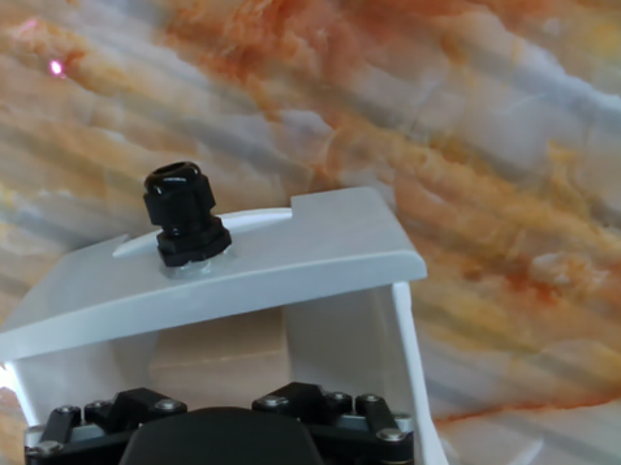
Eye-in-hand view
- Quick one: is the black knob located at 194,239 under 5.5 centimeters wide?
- Yep
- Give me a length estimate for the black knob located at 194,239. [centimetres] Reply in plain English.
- 3.7 centimeters, roughly.
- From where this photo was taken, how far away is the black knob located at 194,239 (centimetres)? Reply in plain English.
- Estimated at 22.0 centimeters.
